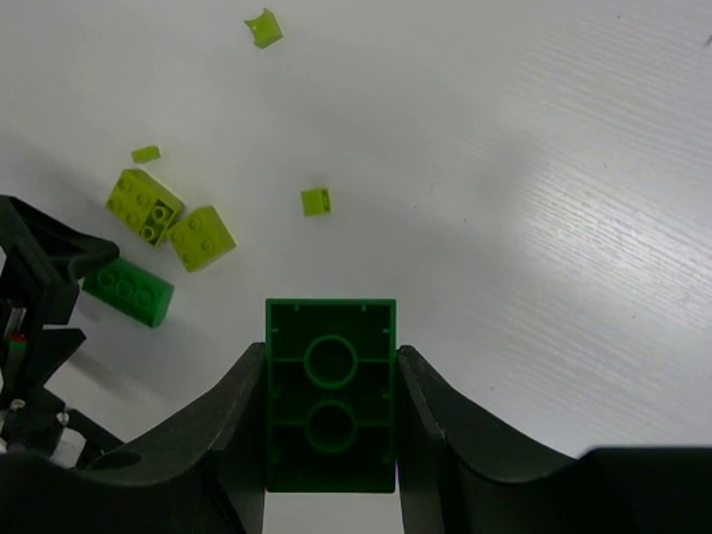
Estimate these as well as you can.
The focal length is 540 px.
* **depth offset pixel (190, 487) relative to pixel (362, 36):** -25.9 centimetres
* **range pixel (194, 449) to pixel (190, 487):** 1.6 centimetres
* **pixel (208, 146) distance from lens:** 35.5 centimetres
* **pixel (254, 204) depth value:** 35.3 centimetres
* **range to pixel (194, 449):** 7.6 centimetres
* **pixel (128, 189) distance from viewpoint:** 35.2 centimetres
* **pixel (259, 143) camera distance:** 34.6 centimetres
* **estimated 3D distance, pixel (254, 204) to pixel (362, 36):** 12.3 centimetres
